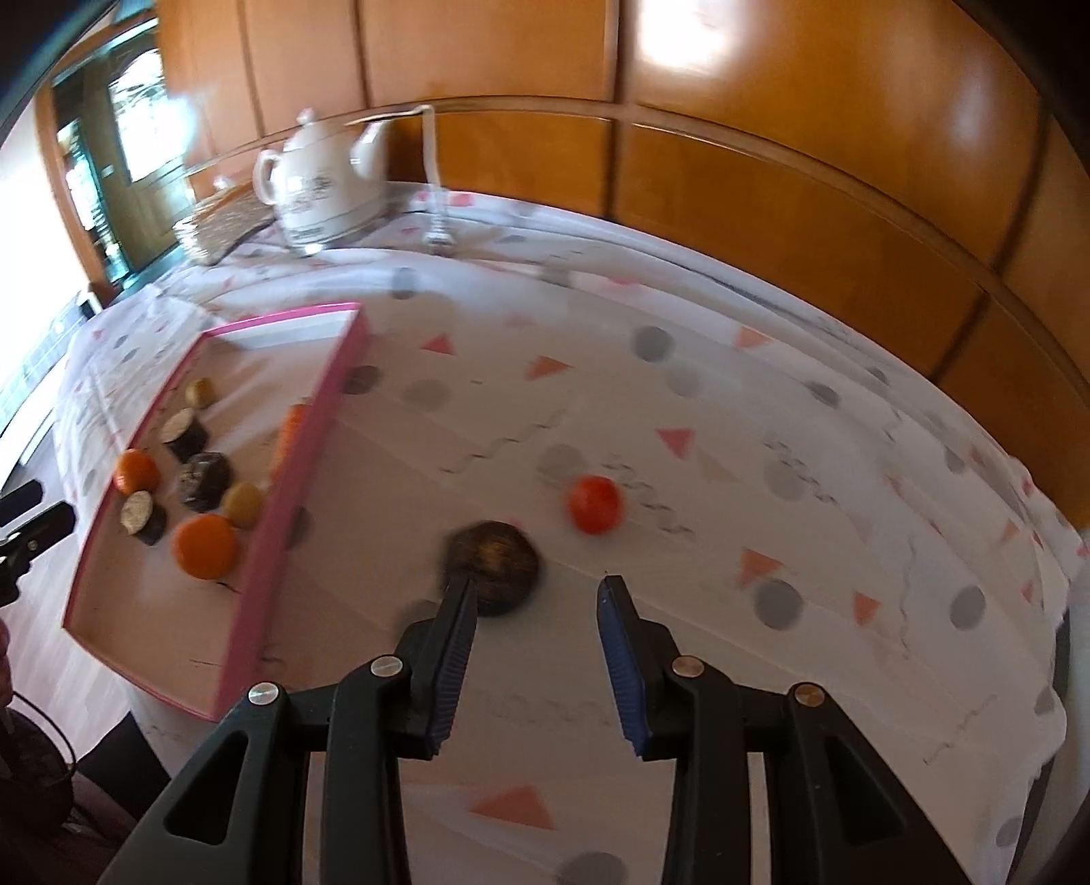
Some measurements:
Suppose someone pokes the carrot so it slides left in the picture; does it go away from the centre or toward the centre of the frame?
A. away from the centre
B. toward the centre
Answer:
A
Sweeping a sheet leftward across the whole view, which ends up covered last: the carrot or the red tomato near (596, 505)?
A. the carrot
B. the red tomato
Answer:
A
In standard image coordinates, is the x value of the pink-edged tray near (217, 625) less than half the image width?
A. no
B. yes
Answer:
B
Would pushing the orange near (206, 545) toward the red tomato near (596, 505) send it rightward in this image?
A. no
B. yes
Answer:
B
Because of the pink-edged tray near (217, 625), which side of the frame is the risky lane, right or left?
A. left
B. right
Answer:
A
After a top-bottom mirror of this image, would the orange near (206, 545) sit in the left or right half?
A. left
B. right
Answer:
A
